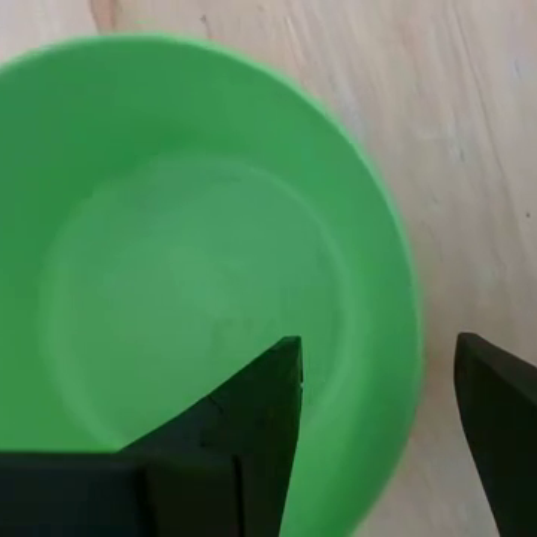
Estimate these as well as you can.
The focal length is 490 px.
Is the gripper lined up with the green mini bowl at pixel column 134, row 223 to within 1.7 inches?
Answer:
No
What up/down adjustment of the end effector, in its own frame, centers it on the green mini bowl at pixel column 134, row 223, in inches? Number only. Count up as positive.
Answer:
0.8
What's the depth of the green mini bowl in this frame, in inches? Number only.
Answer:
5.4
